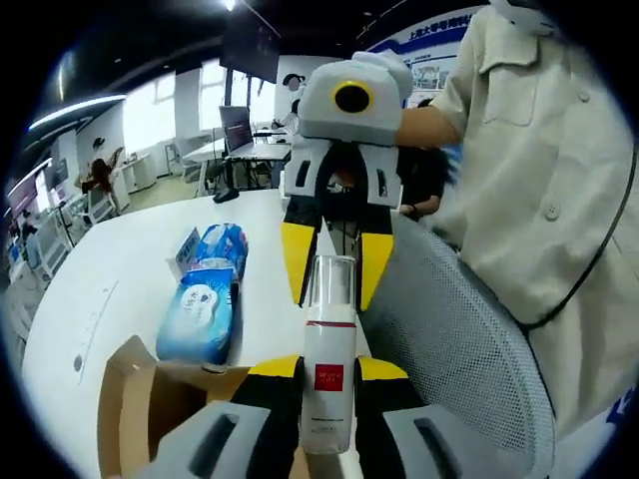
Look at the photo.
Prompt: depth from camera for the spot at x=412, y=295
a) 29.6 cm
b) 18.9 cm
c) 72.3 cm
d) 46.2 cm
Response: a

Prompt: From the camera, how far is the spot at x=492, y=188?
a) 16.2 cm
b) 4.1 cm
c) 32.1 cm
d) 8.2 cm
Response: a

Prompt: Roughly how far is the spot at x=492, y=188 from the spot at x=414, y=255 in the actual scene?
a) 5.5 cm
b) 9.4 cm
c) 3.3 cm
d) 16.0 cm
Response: d

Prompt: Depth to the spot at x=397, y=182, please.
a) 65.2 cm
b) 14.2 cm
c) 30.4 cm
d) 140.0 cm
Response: b

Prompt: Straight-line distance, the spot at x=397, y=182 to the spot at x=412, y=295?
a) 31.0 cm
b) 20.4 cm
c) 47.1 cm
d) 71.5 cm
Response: b

